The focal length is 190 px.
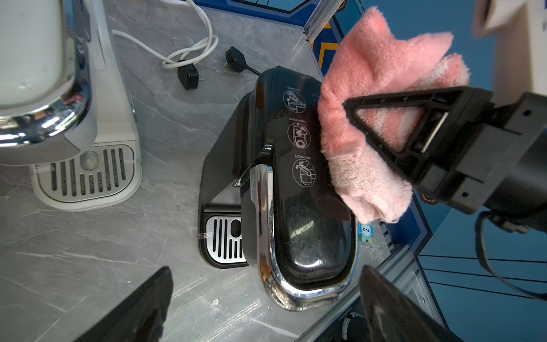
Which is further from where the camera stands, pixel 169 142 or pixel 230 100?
pixel 230 100

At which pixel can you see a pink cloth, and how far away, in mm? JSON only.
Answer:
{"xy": [369, 123], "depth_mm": 164}

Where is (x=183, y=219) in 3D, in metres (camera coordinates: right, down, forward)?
(-0.141, 0.080, 0.321)

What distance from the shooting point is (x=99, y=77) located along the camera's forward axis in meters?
0.185

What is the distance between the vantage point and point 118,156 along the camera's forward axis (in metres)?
0.284

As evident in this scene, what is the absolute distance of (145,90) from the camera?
352 mm

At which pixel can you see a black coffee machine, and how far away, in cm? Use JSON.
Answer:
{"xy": [295, 183], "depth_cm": 14.8}

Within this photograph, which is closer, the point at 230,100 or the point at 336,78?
the point at 336,78

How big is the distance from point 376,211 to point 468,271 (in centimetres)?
54.9

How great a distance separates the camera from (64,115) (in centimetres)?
10.5

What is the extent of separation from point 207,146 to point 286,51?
396 millimetres

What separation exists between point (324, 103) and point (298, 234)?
0.348 feet

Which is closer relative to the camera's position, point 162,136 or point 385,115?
point 385,115

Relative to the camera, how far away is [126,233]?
11.09 inches

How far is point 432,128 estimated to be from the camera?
134 millimetres

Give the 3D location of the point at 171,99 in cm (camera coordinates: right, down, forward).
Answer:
(-18.4, -12.5, 37.0)

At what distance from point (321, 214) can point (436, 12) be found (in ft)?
1.865

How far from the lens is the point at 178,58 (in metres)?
0.401

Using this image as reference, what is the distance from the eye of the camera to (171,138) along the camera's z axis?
348 millimetres
